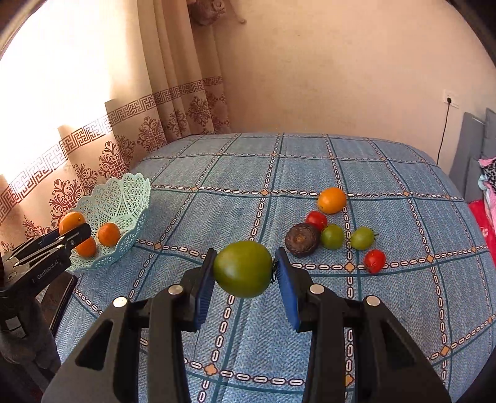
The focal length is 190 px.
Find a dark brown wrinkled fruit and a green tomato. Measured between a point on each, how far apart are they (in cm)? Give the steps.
Dark brown wrinkled fruit: at (302, 239), depth ≈ 20.4 cm
Green tomato: at (243, 269), depth ≈ 9.3 cm
Gap across the image ≈ 6.4 cm
Depth gap = 20.4 - 9.3 = 11.1 cm
Distance = sqrt(gap across the image^2 + depth gap^2) = sqrt(6.4^2 + 11.1^2) = 12.8 cm
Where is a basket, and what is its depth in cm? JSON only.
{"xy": [130, 198], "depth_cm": 31.1}
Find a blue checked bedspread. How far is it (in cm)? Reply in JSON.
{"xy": [279, 174], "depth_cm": 33.7}
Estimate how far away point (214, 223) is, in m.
0.267
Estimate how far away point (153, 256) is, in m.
0.230
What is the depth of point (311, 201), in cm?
27.8
